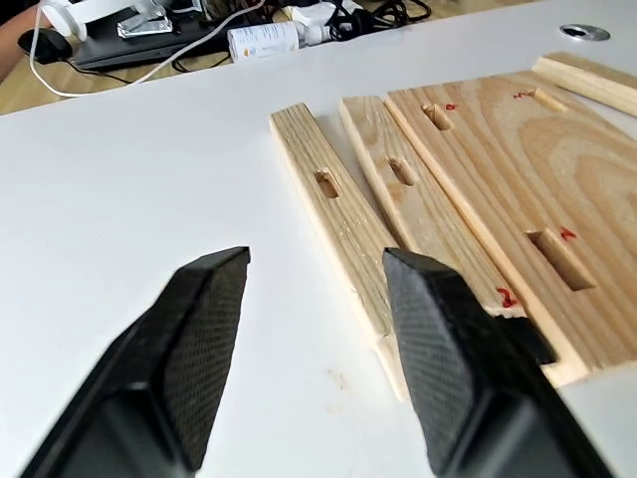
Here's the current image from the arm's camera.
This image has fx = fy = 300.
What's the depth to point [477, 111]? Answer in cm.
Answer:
approx. 24 centimeters
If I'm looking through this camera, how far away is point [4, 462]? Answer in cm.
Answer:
approx. 14 centimeters
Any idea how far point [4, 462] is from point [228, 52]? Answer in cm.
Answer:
approx. 49 centimeters
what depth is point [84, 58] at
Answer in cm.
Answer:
approx. 43 centimeters
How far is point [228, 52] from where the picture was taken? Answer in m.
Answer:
approx. 0.44 meters
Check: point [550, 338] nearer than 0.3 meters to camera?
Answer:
yes
